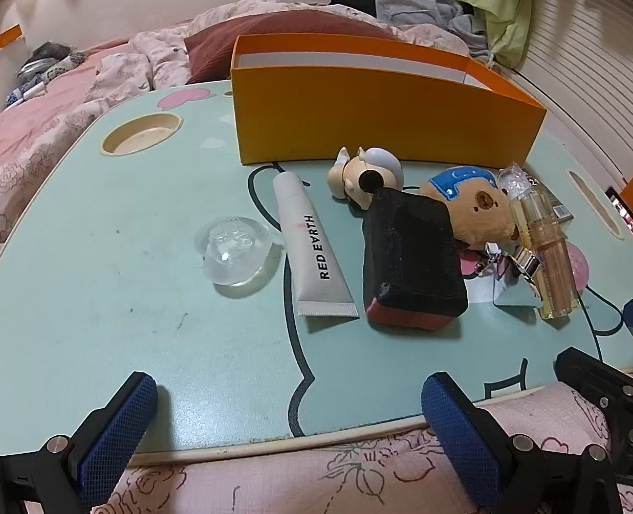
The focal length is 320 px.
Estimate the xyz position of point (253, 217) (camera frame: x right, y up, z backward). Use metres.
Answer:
(-0.035, 0.022, -0.171)

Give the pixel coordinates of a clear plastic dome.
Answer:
(234, 251)

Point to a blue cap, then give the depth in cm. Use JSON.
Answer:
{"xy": [453, 183], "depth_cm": 15.6}

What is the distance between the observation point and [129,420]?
77 mm

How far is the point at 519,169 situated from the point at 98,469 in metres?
0.250

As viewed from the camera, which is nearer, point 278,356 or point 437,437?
point 437,437

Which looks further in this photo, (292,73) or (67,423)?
(292,73)

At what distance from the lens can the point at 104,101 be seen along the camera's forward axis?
385 millimetres

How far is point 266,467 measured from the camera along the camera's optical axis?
0.090 metres

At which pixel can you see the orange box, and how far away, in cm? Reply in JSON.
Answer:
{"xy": [382, 113], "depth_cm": 18.3}

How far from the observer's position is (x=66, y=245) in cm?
15.1

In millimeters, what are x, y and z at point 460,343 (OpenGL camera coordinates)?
(66, -37, -127)

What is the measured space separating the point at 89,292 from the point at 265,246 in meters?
0.097

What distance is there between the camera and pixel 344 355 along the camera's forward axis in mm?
122

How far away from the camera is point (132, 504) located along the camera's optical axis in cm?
7.0

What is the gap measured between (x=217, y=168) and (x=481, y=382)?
0.198 m

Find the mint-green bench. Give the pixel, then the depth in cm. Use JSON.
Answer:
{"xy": [85, 312], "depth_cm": 12.4}

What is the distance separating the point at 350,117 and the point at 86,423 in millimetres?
201

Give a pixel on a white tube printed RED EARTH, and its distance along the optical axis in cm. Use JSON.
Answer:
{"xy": [315, 251], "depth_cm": 13.6}

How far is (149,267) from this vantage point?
14.4 centimetres

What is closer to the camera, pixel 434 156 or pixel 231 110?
pixel 434 156

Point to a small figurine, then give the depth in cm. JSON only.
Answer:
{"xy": [367, 174], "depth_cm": 15.3}

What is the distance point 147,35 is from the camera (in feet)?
2.126
